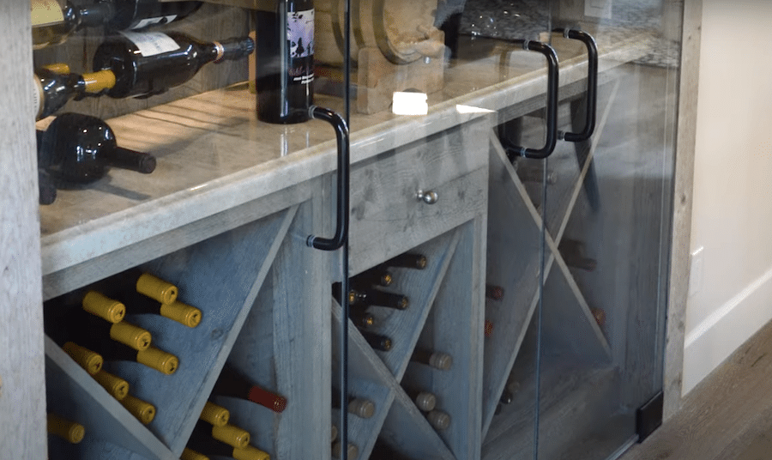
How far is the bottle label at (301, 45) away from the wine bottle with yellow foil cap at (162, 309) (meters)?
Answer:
Roughly 0.525 m.
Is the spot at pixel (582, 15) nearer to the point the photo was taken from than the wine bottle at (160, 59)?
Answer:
No
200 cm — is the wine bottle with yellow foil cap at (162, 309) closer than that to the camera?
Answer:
No
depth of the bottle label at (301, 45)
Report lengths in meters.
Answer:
Around 2.864 m.
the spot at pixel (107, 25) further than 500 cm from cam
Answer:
No
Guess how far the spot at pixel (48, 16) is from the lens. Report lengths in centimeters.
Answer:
I'd estimate 244.1 cm.
